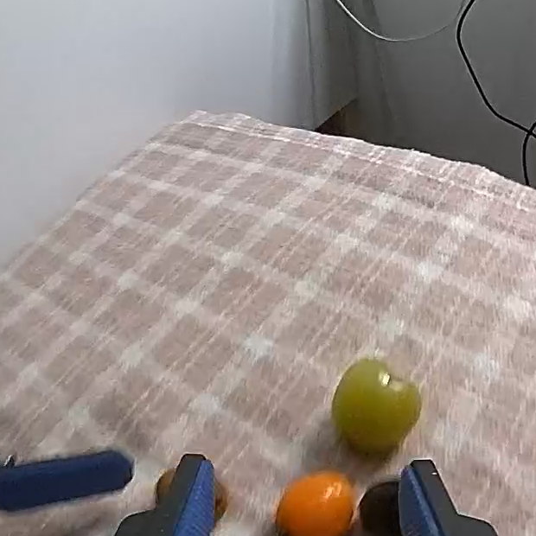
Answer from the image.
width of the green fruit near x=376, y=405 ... 1.2 inches
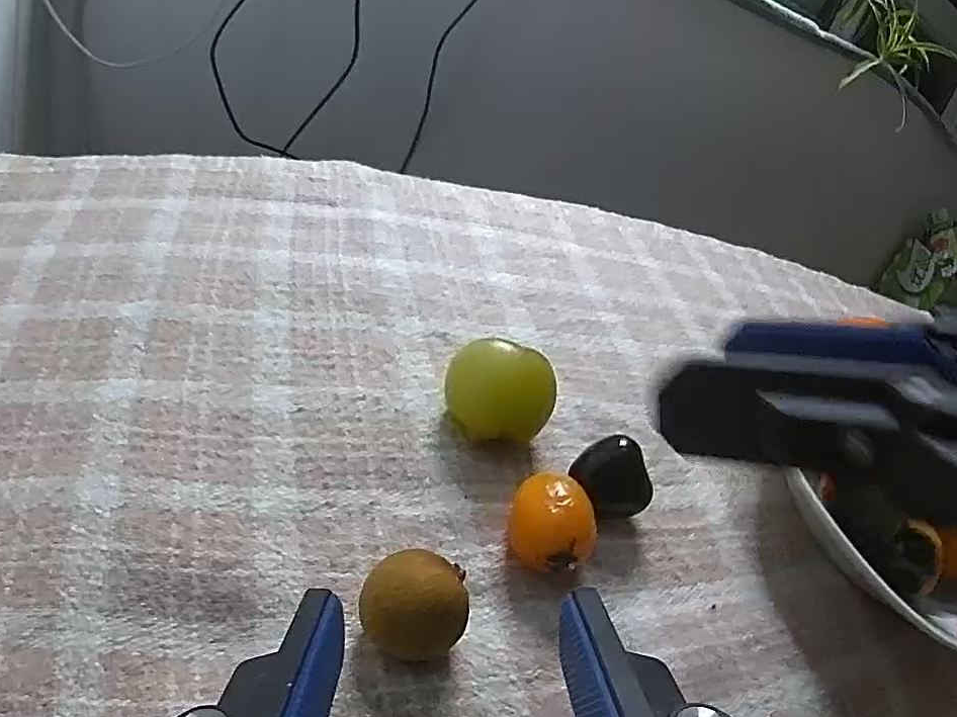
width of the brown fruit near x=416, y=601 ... 1.0 inches
